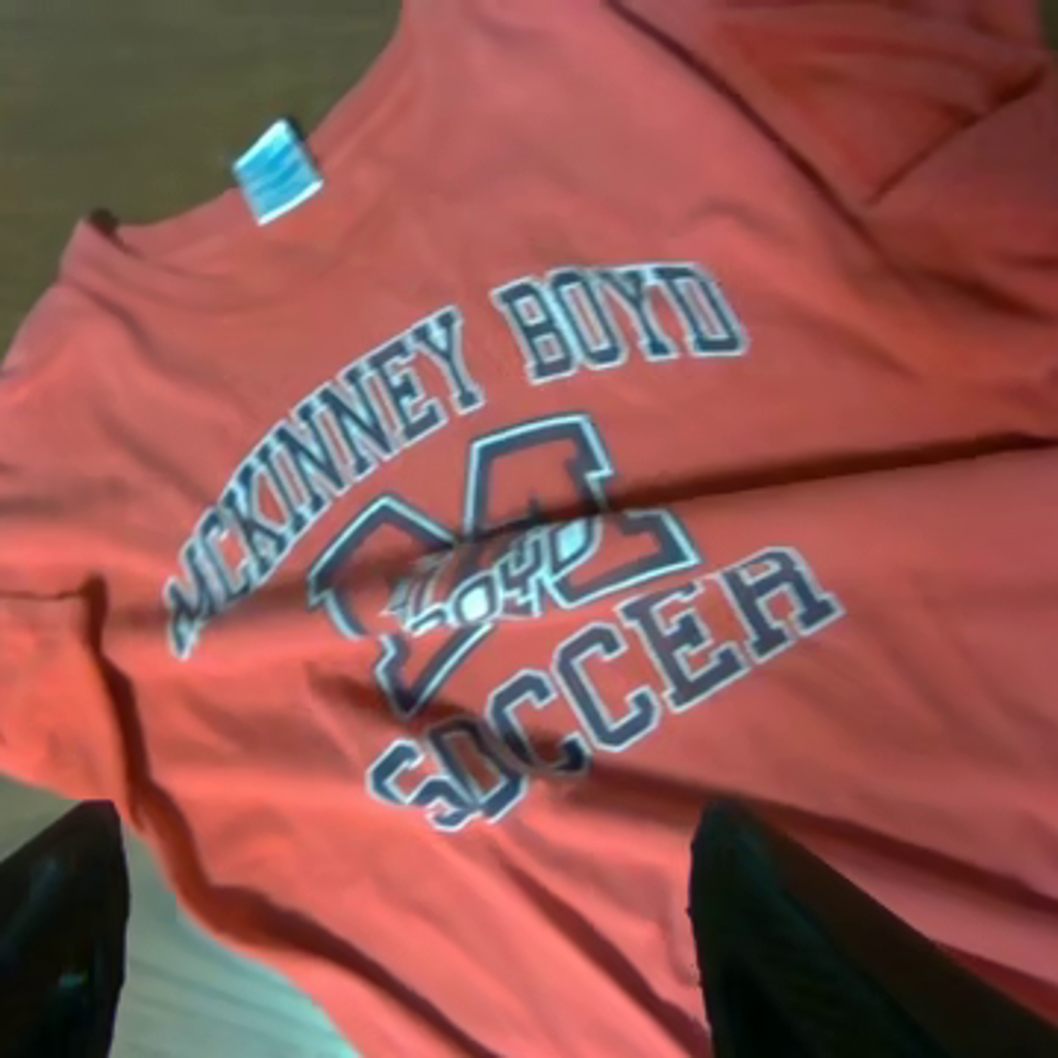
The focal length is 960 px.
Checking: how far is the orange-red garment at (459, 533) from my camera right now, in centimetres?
about 41.0 cm
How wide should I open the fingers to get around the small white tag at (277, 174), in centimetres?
about 3.3 cm
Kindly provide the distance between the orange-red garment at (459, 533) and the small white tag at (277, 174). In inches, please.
about 7.3 in
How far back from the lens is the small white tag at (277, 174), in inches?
about 17.2 in
